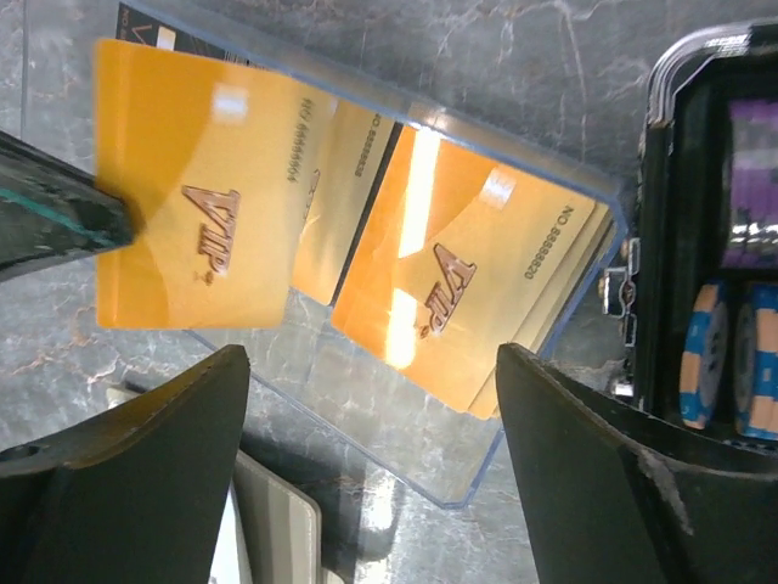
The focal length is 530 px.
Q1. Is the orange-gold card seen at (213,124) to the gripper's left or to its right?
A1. Left.

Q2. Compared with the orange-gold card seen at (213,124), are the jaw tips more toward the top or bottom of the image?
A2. Bottom.

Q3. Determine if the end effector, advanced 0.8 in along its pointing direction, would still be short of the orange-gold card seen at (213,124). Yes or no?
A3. Yes.

